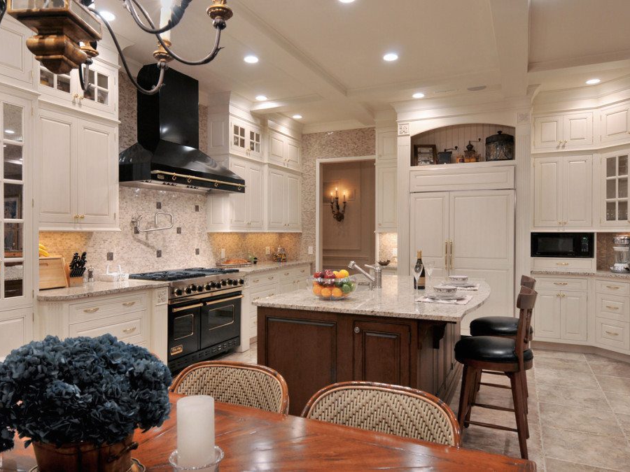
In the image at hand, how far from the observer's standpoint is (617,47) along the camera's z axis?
4074mm

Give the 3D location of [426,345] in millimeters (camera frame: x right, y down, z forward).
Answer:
(652, 644, 2757)

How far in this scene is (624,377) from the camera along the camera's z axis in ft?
14.3

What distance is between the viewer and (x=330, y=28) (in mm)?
3656

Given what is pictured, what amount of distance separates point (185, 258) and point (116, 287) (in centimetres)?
162

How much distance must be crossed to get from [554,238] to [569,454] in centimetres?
306

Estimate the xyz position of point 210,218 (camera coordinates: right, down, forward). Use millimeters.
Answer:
(-1241, -207, 5467)

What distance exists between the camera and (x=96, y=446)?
893 mm

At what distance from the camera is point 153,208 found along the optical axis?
472 cm

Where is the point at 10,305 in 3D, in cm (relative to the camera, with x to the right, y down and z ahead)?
(-193, 44, 288)

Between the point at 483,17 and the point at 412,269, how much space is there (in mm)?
2979

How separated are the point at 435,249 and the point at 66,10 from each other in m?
4.90

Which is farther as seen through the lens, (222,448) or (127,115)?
(127,115)

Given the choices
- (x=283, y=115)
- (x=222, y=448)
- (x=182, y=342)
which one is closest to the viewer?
(x=222, y=448)

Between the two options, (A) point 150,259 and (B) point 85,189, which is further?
(A) point 150,259

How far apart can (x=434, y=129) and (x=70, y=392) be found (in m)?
5.45

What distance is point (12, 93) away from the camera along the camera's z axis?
9.47 feet

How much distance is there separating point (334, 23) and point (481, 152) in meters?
2.93

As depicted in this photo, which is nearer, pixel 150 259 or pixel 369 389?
pixel 369 389

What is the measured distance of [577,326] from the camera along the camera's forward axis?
5.15 metres

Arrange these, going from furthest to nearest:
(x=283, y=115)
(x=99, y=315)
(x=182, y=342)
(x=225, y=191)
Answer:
1. (x=283, y=115)
2. (x=225, y=191)
3. (x=182, y=342)
4. (x=99, y=315)

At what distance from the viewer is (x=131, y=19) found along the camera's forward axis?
3.36 meters

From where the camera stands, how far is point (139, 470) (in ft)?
3.35
